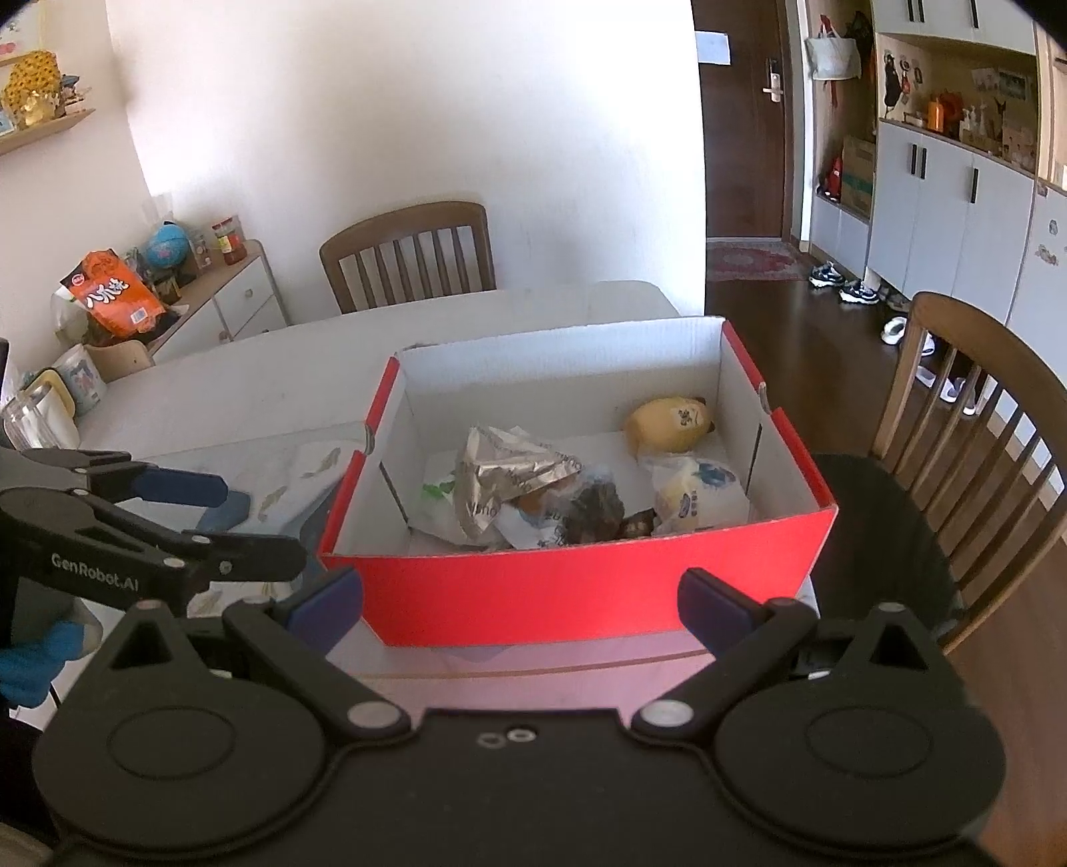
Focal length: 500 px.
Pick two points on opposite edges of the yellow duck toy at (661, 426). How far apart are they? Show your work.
True size ≈ 7.7 cm
Edge pixels: (622, 430), (712, 422)
Size in the image = sqrt((712 - 622)^2 + (430 - 422)^2) = 90 px
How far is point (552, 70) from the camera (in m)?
0.96
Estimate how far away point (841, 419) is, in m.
1.50
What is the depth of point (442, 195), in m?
1.20
